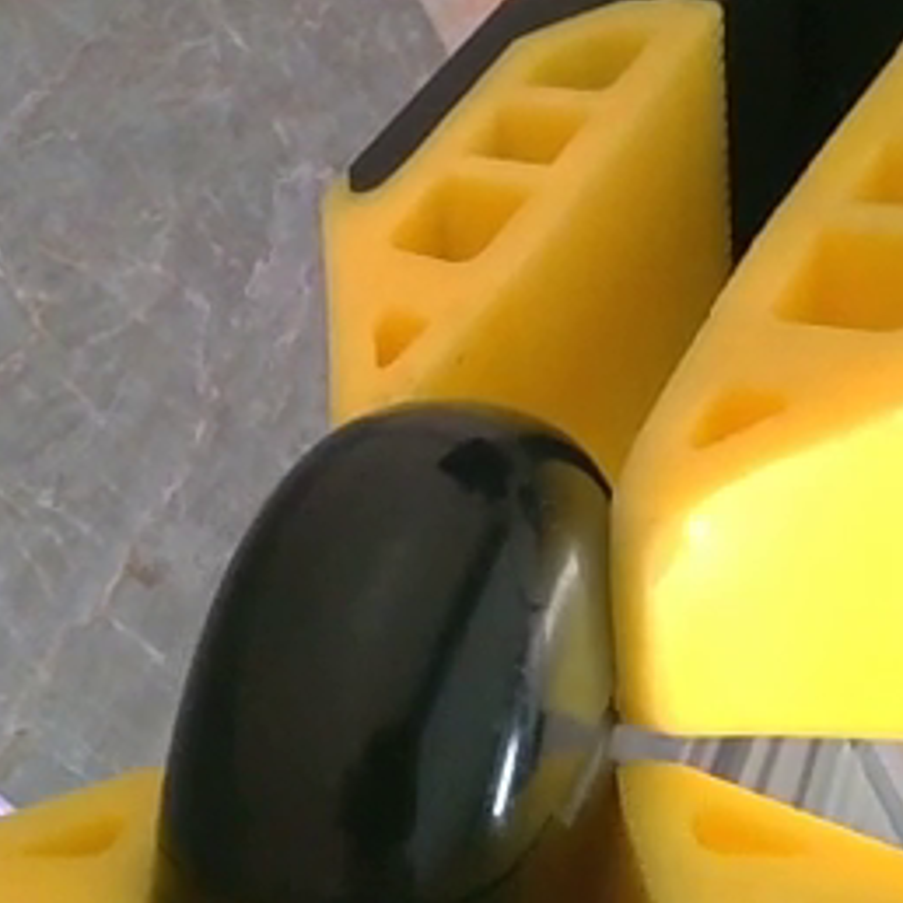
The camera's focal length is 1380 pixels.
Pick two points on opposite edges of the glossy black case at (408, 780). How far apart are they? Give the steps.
Physical span ≈ 2.4 cm
Edges: (162, 780), (603, 780)
Apparent span = 603 - 162 = 441 px
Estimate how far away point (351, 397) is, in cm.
10.6
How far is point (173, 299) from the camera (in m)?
0.461
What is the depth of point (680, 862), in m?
0.072
